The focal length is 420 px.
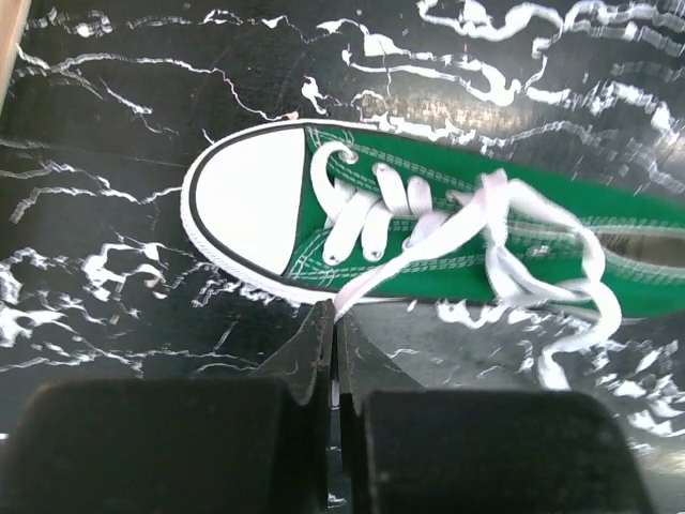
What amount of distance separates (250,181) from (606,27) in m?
0.237

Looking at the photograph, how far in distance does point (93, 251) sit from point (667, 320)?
0.322 metres

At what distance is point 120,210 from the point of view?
0.224 meters

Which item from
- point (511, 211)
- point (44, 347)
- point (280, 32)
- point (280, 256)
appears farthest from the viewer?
point (280, 32)

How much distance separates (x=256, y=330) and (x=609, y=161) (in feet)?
0.740

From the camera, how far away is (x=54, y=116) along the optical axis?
22.6 cm

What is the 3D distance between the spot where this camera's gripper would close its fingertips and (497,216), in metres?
0.069

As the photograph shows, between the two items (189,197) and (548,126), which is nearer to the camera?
(189,197)

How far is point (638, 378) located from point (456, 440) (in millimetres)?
260

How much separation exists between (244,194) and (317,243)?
40 mm

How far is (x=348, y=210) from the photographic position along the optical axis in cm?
17.9

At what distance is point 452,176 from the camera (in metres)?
0.196

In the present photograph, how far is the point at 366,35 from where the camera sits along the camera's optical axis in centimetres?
24.1

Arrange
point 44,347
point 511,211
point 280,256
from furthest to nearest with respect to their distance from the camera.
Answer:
point 44,347 > point 280,256 > point 511,211

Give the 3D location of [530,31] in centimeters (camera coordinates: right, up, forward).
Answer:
(11.2, 13.8, 24.8)

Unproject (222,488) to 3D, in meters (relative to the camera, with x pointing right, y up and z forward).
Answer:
(-0.009, -0.017, 0.030)

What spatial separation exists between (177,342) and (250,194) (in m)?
0.092

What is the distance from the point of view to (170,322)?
22.0cm

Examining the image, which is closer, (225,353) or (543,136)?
(225,353)

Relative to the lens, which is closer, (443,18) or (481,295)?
(481,295)

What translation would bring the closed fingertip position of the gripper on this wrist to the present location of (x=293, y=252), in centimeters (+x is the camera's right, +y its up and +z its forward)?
(-2.0, 2.3, 3.7)

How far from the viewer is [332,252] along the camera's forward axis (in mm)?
181

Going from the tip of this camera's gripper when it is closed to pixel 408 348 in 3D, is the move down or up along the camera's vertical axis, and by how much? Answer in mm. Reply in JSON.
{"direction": "down", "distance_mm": 28}

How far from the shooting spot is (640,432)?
23.0cm

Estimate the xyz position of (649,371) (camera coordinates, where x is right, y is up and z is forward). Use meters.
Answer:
(0.172, -0.062, 0.233)

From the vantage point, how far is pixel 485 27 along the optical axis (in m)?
0.246

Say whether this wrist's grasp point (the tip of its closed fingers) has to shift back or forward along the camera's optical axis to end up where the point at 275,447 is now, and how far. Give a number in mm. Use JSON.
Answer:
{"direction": "back", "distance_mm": 112}
